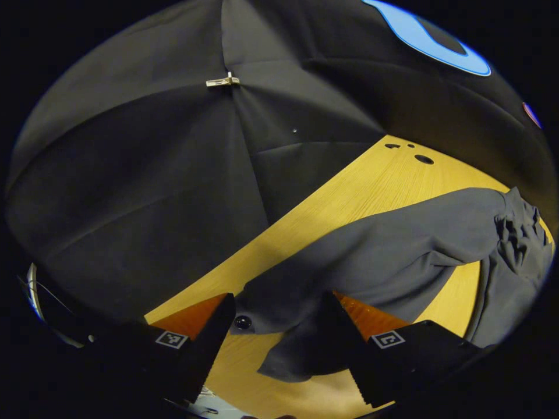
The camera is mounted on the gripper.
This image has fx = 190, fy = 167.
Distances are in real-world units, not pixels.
- point (177, 93) to point (296, 319) dist: 57.9 cm
- point (296, 319) depth: 12.9 cm
- closest to lens, point (237, 179) or point (177, 93): point (177, 93)
